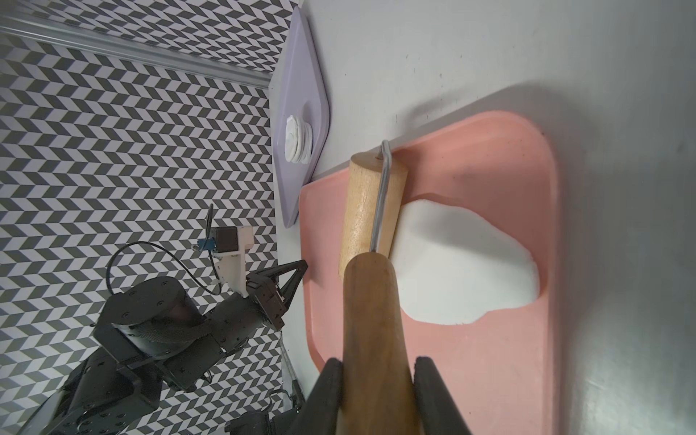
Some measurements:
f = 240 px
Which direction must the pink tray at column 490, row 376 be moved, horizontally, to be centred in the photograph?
Left.
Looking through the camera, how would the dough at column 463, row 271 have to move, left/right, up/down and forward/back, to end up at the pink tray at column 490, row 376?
Right by 1.4 cm; down by 5.5 cm; back by 0.4 cm.
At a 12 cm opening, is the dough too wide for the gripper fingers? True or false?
False.
